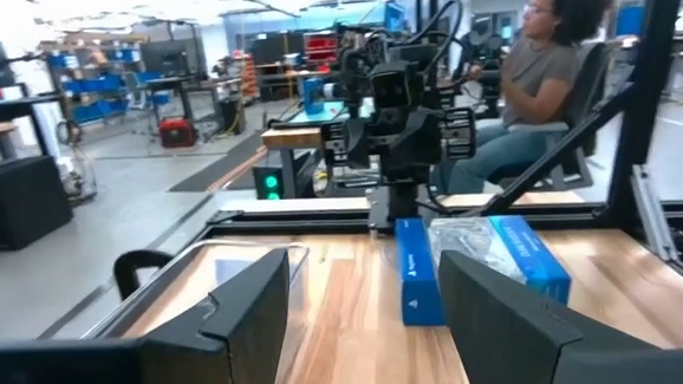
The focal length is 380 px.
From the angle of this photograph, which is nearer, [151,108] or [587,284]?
[587,284]

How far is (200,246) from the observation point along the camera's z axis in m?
0.638

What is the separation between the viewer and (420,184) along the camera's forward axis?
25.99 inches

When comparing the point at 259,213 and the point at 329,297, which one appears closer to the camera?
the point at 329,297

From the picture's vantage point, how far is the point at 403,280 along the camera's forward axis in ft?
1.386

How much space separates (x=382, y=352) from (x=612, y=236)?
43.1 centimetres

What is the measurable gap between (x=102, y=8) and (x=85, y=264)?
3.517m

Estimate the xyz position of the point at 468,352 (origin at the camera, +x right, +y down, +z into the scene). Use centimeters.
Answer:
(3.0, 3.8, 8.8)

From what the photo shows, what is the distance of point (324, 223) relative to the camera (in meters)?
0.684

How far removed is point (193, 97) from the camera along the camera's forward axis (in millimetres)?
4896

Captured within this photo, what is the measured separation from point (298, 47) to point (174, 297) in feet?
14.673

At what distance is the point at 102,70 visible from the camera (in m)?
4.521

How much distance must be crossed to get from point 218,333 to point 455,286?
59 mm

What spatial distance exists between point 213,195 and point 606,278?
295.4 cm

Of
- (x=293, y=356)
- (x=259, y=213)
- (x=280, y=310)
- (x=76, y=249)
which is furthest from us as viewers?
(x=76, y=249)

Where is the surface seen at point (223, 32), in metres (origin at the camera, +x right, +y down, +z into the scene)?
(-1.393, -1.886, 4.547)

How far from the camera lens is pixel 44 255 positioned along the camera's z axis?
238.2cm

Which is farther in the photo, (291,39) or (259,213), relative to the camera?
(291,39)

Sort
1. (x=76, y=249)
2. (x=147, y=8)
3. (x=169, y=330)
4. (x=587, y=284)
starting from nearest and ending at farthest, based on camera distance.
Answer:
(x=169, y=330), (x=587, y=284), (x=76, y=249), (x=147, y=8)

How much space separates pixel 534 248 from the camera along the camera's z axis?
17.91 inches

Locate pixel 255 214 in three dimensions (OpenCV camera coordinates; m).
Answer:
(-0.168, 0.044, 0.749)

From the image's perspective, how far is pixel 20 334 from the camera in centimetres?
168.7

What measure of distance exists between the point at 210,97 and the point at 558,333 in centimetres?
519.6
